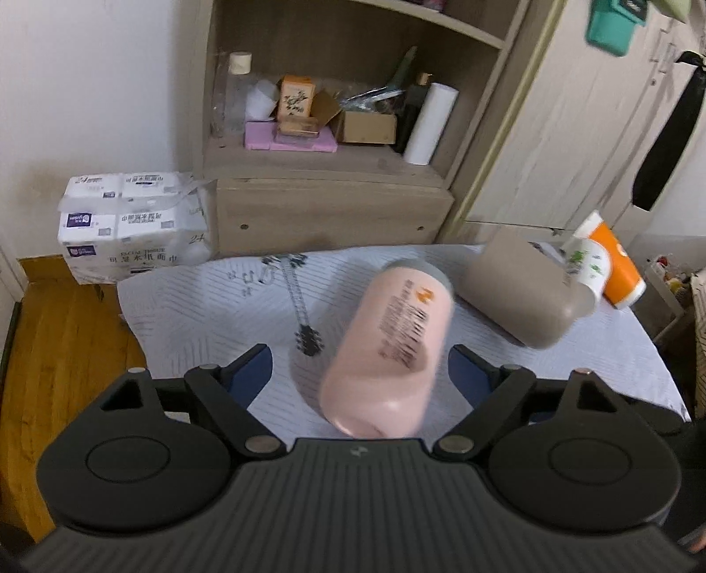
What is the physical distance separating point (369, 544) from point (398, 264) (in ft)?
0.634

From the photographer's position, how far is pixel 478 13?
454 millimetres

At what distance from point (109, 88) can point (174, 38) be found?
21.0cm

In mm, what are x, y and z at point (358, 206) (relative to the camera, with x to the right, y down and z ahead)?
(2, -117, 592)

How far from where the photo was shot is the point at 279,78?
622mm

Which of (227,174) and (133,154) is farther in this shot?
(133,154)

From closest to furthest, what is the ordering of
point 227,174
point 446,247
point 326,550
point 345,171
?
point 326,550 < point 446,247 < point 227,174 < point 345,171

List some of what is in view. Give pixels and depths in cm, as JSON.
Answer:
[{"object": "shelf", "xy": [327, 181], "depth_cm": 54.2}, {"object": "pink cup", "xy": [391, 346], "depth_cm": 17.0}, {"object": "cloth", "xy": [199, 309], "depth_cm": 21.8}]

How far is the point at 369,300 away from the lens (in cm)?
20.3

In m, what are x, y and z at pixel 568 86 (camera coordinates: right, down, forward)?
(0.386, -0.338, 0.439)

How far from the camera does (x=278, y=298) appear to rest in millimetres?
243

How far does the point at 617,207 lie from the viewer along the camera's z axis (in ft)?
2.635

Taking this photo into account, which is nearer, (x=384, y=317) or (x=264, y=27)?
(x=384, y=317)

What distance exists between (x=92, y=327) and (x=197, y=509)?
116.0cm

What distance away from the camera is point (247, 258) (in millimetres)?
262

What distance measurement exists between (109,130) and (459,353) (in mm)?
934

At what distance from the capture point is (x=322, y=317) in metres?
0.243

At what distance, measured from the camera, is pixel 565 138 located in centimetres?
53.4
